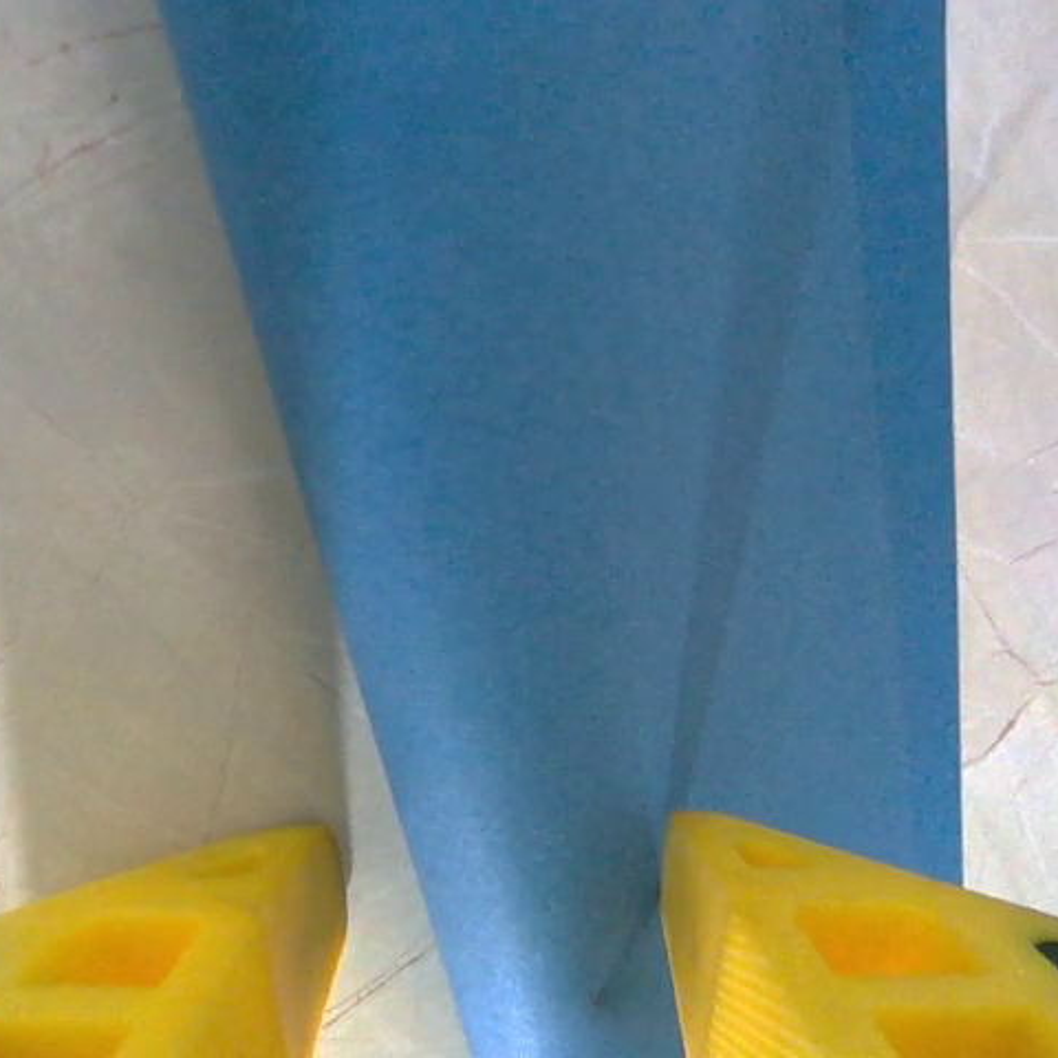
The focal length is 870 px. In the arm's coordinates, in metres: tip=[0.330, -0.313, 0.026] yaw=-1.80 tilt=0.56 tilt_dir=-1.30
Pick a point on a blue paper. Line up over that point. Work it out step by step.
Blue paper: pixel (594, 270)
Where the gripper would land: (481, 848)
Gap right in the image ≈ 0.012 m
Gap up in the image ≈ 0.061 m
Image right, in the arm's axes = (cos(yaw), sin(yaw)) = (cos(-1.80), sin(-1.80)) = (-0.227, -0.974)
Image up, in the arm's axes = (-sin(yaw), cos(yaw)) = (0.974, -0.227)
Move = gap right × image right + gap up × image up = 0.012 × (-0.227, -0.974) + 0.061 × (0.974, -0.227) = (0.057, -0.026) m
Goal = tip + move = (0.330, -0.313) + (0.057, -0.026) = (0.387, -0.339) m
Length of the move = √(0.057² + (-0.026)²) = 0.063 m
Lined up already (within 0.02 m)? 0.063 ≥ 0.02, so no
